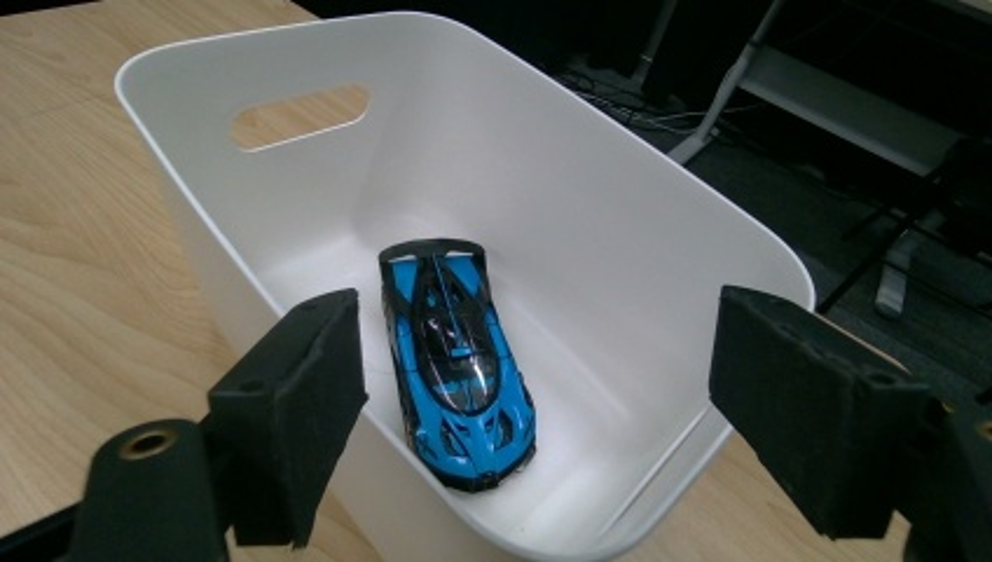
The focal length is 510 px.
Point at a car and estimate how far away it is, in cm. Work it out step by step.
Pixel: (466, 403)
Edge pixels: (397, 374), (510, 354)
Apparent size = sqrt((510 - 397)**2 + (374 - 354)**2) = 115 px
Physical size ~ 6.4 cm
Distance from the camera = focal length * physical size / apparent size = 510 * 6.4 / 115 = 28.4 cm
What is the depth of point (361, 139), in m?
0.333
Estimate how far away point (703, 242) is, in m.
0.244
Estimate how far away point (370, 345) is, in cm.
31.1
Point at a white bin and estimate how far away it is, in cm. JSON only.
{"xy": [480, 158], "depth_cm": 33.2}
